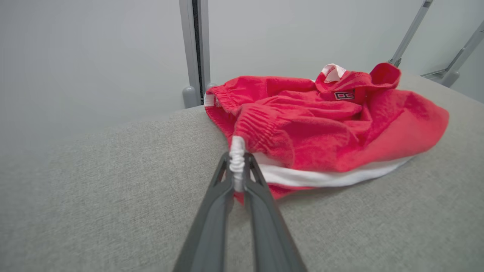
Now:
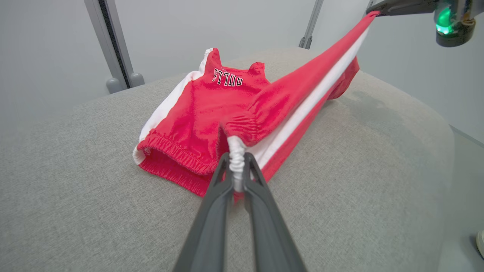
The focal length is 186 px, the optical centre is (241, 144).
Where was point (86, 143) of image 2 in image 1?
[174, 176]
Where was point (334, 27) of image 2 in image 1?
[428, 49]
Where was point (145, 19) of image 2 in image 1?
[233, 28]
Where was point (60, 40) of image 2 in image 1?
[150, 44]
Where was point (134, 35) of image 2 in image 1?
[219, 44]
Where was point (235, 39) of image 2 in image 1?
[317, 55]
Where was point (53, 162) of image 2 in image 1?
[133, 200]
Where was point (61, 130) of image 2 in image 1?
[144, 150]
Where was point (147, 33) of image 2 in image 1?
[232, 43]
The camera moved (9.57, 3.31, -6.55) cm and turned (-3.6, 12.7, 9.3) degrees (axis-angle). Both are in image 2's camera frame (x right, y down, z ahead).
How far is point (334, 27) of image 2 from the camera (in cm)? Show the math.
Match in image 1: (428, 49)
Lens distortion: too large to triangulate
Depth ≈ 120.8 cm
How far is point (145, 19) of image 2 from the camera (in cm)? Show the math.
Match in image 1: (233, 28)
Lens distortion: too large to triangulate
Depth ≈ 51.9 cm
